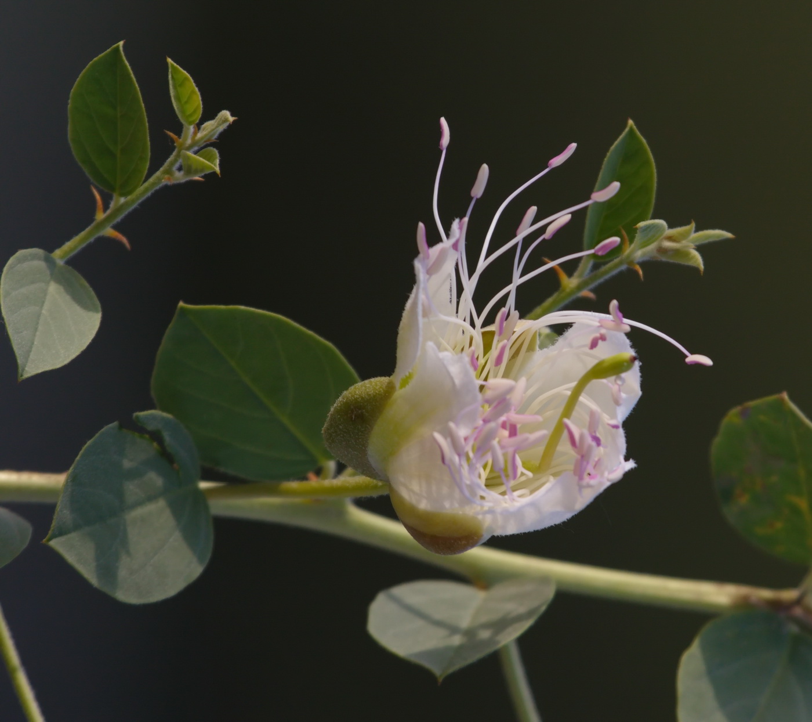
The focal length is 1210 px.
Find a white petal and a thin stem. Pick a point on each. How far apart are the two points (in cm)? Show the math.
White petal: at (426, 408), depth ~ 16.1 cm
Thin stem: at (123, 203), depth ~ 17.7 cm
Gap in the image plane ~ 5.3 cm
Depth gap = 17.7 - 16.1 = 1.6 cm
Distance = sqrt(gap in the image plane**2 + depth gap**2) = sqrt(5.3**2 + 1.6**2) = 5.5 cm
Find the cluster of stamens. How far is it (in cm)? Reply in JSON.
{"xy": [511, 402], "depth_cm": 15.8}
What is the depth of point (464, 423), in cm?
15.6
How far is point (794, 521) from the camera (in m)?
0.229
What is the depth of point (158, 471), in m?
0.185
